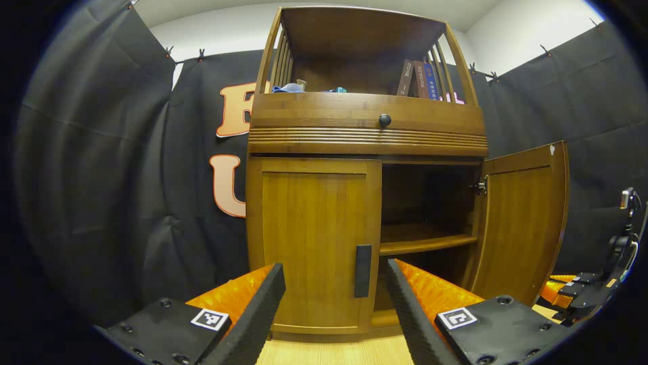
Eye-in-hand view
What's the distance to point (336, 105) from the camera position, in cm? I'd say 44.3 cm.
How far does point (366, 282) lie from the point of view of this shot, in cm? It's 42.0 cm away.
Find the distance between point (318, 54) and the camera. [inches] That's 31.6 in.
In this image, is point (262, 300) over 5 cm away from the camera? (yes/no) Yes
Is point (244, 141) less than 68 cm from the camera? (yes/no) No
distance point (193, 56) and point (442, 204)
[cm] Estimated: 163.6 cm.
